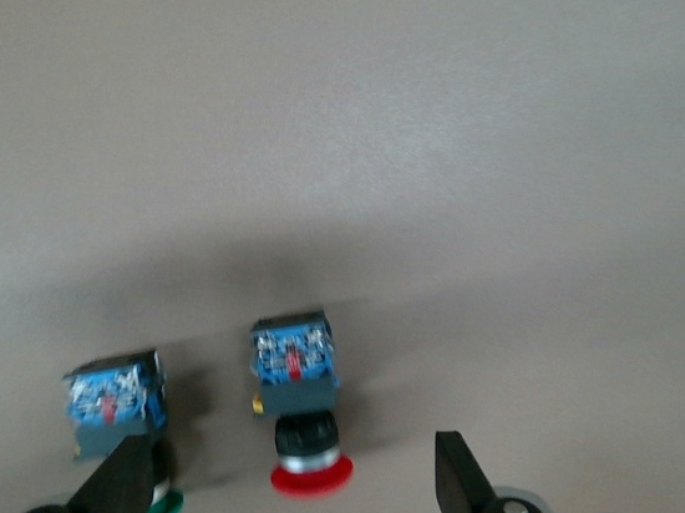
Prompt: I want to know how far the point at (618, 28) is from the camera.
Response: 22.3 cm

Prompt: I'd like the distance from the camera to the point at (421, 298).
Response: 23.3 cm

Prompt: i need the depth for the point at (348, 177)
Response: 22.6 cm

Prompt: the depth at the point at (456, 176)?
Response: 22.8 cm

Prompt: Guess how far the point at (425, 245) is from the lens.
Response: 23.1 cm

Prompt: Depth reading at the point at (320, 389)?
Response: 20.8 cm

